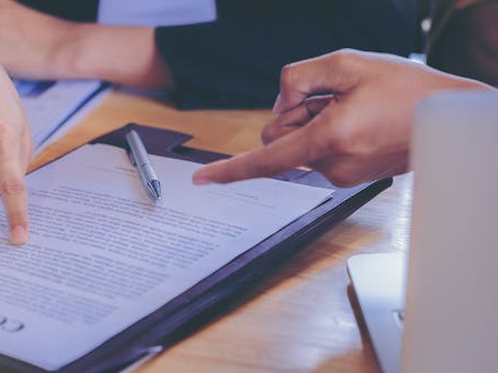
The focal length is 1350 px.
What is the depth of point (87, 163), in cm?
95.9
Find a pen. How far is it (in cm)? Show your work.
Pixel: (143, 164)
Edges: (129, 131), (159, 199)
Apparent size = √((159 − 129)² + (199 − 131)²) = 74 px
Actual size ≈ 5.1 cm
Distance = focal length × actual size ÷ apparent size = 1350 × 5.1 ÷ 74 = 93.0 cm
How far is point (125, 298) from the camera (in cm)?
77.9
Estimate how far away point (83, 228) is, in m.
0.855
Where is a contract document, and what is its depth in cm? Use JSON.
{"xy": [68, 254], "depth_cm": 82.3}
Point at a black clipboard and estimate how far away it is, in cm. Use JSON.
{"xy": [139, 332], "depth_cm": 75.5}
